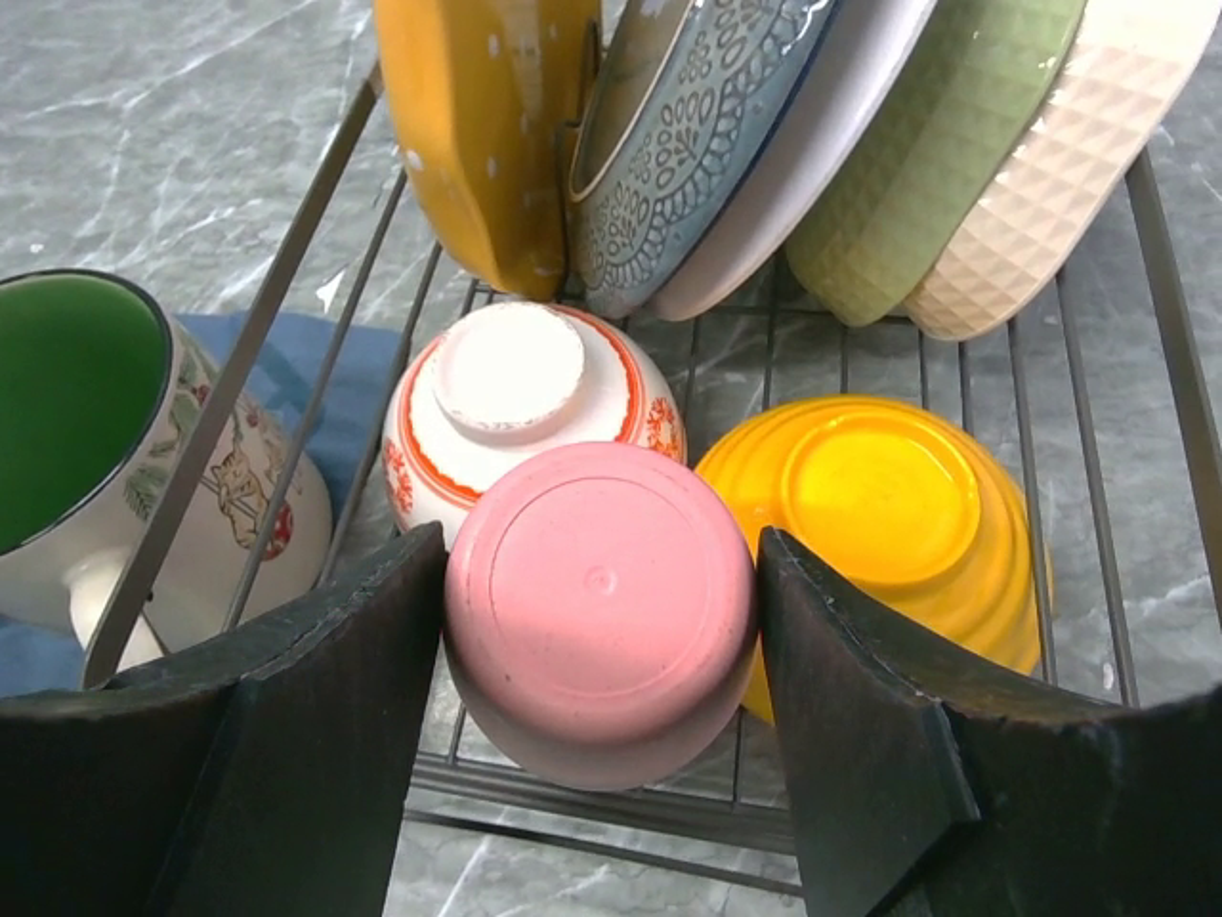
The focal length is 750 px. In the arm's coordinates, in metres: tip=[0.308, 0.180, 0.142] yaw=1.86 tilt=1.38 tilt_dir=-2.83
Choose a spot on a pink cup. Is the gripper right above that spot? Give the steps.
Pink cup: pixel (600, 577)
Spot straight below the gripper: (599, 547)
Offset right in the image ~ 0.002 m
Offset up in the image ~ -0.013 m
Image right, in the arm's axes = (cos(yaw), sin(yaw)) = (cos(1.86), sin(1.86)) = (-0.285, 0.958)
Image up, in the arm's axes = (-sin(yaw), cos(yaw)) = (-0.958, -0.285)
Move = offset right * image right + offset up * image up = 0.002 * (-0.285, 0.958) + (-0.013) * (-0.958, -0.285) = (0.012, 0.006) m
New position = tip + move = (0.308, 0.180) + (0.012, 0.006) = (0.320, 0.186) m
Distance to move = sqrt(0.012**2 + 0.006**2) = 0.013 m
Lined up (within 0.02 m)? 0.013 < 0.02, so yes
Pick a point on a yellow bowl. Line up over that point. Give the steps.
Yellow bowl: pixel (881, 486)
Spot straight below the gripper: (599, 547)
Offset right in the image ~ 0.072 m
Offset up in the image ~ 0.041 m
Image right, in the arm's axes = (cos(yaw), sin(yaw)) = (cos(1.86), sin(1.86)) = (-0.285, 0.958)
Image up, in the arm's axes = (-sin(yaw), cos(yaw)) = (-0.958, -0.285)
Move = offset right * image right + offset up * image up = 0.072 * (-0.285, 0.958) + 0.041 * (-0.958, -0.285) = (-0.060, 0.057) m
New position = tip + move = (0.308, 0.180) + (-0.060, 0.057) = (0.248, 0.237) m
Distance to move = sqrt((-0.060)**2 + 0.057**2) = 0.083 m
Lined up already (within 0.02 m)? 0.083 >= 0.02, so no
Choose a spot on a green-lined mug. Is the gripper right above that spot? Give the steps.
Green-lined mug: pixel (104, 377)
Spot straight below the gripper: (599, 547)
Offset right in the image ~ -0.192 m
Offset up in the image ~ 0.097 m
Image right, in the arm's axes = (cos(yaw), sin(yaw)) = (cos(1.86), sin(1.86)) = (-0.285, 0.958)
Image up, in the arm's axes = (-sin(yaw), cos(yaw)) = (-0.958, -0.285)
Move = offset right * image right + offset up * image up = -0.192 * (-0.285, 0.958) + 0.097 * (-0.958, -0.285) = (-0.038, -0.212) m
New position = tip + move = (0.308, 0.180) + (-0.038, -0.212) = (0.270, -0.032) m
Distance to move = sqrt((-0.038)**2 + (-0.212)**2) = 0.215 m
Lined up (within 0.02 m)? 0.215 >= 0.02, so no
